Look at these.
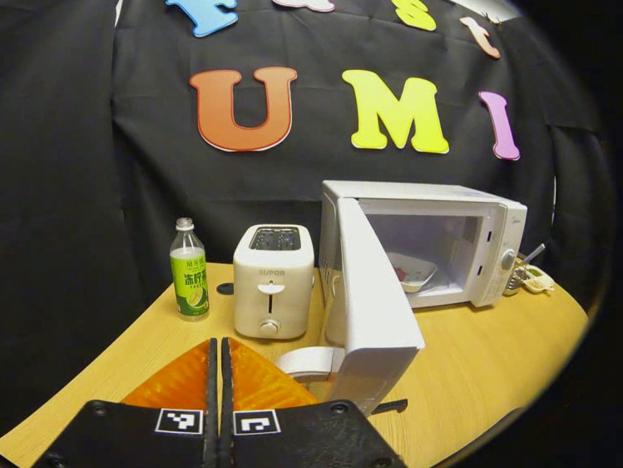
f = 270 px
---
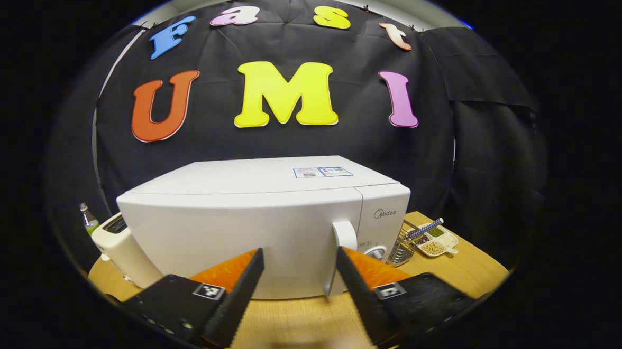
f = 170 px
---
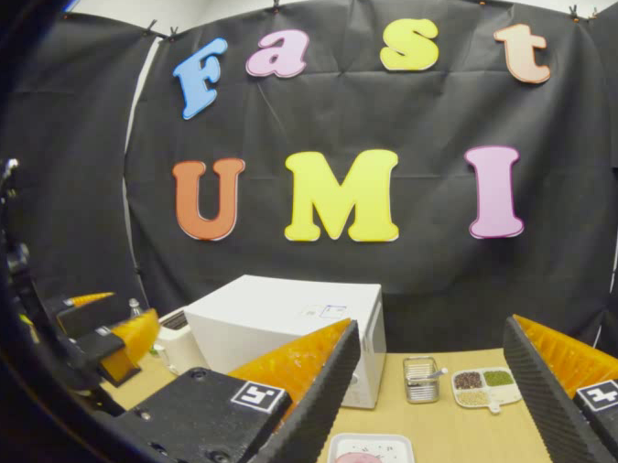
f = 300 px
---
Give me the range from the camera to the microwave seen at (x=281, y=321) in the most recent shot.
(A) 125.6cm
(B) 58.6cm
B
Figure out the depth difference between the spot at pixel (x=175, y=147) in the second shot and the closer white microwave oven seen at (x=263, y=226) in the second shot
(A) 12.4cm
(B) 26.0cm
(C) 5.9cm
B
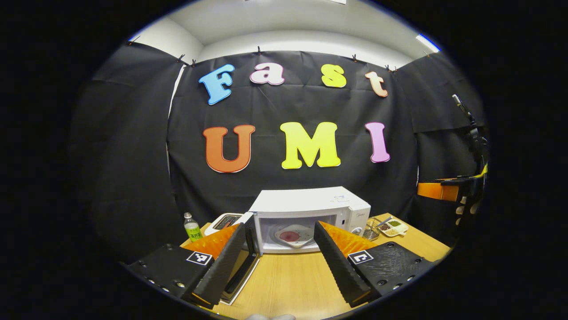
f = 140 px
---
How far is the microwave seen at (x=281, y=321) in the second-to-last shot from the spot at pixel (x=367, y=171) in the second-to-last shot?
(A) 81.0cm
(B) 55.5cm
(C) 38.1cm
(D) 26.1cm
B
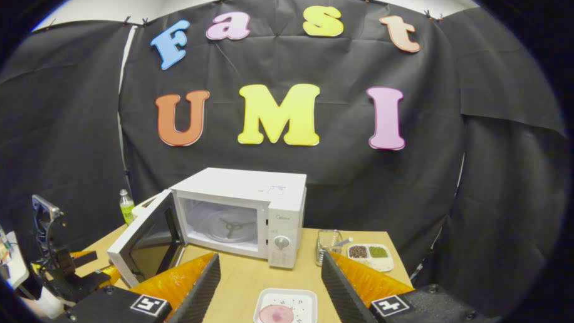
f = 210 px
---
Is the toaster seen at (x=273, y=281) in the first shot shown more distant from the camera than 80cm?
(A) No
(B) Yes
A
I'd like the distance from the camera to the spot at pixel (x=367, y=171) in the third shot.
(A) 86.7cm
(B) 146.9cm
A
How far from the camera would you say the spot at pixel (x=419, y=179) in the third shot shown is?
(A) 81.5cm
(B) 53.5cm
A
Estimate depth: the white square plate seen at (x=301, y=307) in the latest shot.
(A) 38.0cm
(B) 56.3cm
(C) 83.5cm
A
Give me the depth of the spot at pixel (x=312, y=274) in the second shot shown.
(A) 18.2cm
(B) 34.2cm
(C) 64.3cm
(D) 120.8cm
A
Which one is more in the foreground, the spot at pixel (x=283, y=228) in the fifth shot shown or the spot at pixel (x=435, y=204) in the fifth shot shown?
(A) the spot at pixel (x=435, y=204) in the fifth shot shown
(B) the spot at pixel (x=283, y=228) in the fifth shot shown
B
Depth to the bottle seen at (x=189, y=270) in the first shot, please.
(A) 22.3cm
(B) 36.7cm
B
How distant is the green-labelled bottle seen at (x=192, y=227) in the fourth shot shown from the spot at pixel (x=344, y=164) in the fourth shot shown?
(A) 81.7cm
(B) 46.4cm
A
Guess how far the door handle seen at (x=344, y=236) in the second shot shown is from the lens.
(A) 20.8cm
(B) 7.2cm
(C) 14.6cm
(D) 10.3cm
C
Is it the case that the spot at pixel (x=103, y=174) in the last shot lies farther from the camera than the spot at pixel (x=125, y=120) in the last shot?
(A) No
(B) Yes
A
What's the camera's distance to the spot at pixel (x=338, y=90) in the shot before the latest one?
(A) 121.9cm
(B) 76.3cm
B
